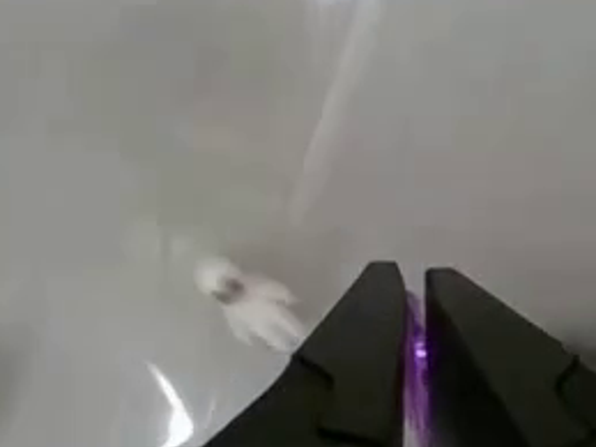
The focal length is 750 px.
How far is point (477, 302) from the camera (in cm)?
9.2
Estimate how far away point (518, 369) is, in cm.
7.3
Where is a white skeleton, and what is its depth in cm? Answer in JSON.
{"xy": [256, 300], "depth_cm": 21.8}
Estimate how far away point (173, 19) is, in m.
0.198
